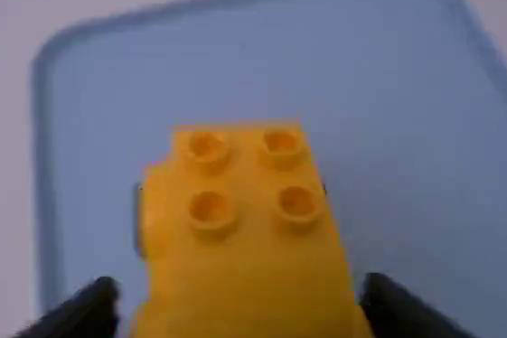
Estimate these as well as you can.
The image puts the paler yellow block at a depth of 0.06 metres.
